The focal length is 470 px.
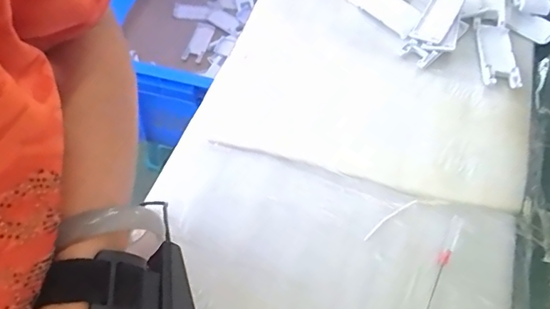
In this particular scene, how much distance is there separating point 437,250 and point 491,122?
7.00 inches

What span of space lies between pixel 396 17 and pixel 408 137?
189 mm

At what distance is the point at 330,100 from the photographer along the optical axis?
0.534 metres

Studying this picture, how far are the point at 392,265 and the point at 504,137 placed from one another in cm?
20.6

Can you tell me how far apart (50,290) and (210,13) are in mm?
853

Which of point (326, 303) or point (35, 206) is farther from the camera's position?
point (326, 303)

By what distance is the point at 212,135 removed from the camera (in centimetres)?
50.9

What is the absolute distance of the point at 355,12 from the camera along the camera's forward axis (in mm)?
615

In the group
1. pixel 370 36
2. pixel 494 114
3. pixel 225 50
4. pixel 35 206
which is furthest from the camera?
pixel 225 50

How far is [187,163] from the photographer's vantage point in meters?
0.490

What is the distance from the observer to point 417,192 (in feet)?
1.592

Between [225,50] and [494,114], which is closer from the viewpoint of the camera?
[494,114]

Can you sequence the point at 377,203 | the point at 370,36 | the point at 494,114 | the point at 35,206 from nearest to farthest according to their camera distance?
the point at 35,206 → the point at 377,203 → the point at 494,114 → the point at 370,36

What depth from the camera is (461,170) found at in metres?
0.501

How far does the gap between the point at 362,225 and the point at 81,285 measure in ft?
0.982

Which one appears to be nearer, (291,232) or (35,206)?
(35,206)

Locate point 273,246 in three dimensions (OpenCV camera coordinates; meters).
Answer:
(-0.001, 0.089, 0.451)

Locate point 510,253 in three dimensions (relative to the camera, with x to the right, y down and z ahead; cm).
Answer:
(22.8, 9.6, 45.5)

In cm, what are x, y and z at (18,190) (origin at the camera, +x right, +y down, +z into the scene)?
(-10.3, 1.4, 18.8)

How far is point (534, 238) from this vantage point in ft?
1.554

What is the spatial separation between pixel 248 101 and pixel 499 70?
1.011 ft

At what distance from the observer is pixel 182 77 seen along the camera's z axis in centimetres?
66.1

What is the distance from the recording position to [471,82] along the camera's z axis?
56.3 cm
